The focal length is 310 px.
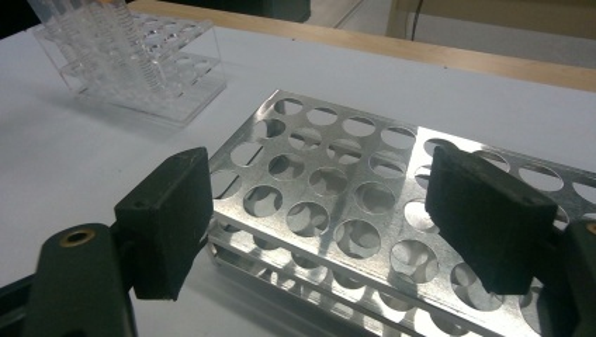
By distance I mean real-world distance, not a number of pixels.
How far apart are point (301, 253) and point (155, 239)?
0.073 meters

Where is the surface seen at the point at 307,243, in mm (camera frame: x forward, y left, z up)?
(129, -4, -32)

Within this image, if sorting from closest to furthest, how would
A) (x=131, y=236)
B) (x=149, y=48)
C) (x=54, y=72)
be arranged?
(x=131, y=236), (x=149, y=48), (x=54, y=72)

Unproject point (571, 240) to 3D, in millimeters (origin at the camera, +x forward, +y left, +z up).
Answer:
(63, -56, -15)

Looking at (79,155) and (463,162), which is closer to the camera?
(463,162)

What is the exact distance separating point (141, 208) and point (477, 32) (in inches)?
97.51

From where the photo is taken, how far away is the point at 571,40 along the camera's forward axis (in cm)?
191.7

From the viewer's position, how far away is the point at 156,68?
255 mm

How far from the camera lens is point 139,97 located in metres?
0.298

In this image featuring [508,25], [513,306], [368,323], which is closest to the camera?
[513,306]

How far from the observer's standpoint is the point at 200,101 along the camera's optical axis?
320mm

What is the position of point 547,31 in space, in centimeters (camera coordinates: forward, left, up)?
(123.0, -101.3, 55.5)

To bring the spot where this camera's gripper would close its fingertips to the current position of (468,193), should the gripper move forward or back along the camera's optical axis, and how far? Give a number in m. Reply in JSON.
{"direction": "back", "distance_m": 0.030}

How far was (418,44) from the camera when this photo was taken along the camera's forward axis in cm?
45.2

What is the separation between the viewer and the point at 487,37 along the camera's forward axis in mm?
1987

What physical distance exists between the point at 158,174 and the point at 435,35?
7.699ft

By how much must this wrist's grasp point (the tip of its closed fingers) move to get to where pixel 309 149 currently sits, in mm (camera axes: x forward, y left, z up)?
(53, 2, 17)

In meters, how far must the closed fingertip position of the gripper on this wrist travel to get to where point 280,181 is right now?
0.042

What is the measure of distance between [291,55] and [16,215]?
0.320 metres

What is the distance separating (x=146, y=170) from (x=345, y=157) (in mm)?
182

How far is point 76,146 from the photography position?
284 millimetres

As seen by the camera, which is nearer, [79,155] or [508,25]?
[79,155]

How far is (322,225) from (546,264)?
0.080 m

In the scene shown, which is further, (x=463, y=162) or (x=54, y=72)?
(x=54, y=72)

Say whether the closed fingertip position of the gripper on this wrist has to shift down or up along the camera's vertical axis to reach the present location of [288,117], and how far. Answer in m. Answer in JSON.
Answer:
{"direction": "up", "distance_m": 0.037}

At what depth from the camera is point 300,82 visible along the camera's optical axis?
35.0cm

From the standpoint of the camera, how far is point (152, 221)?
0.218 ft
